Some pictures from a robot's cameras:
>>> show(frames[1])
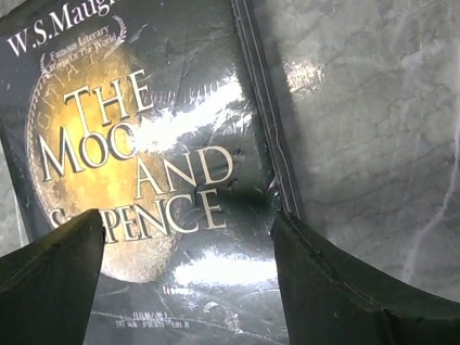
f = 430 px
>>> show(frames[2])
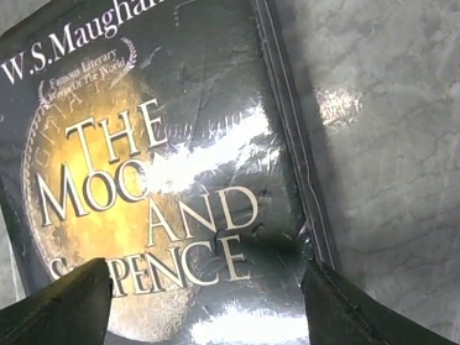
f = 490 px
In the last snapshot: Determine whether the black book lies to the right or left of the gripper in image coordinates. left
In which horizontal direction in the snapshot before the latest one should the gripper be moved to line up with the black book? left
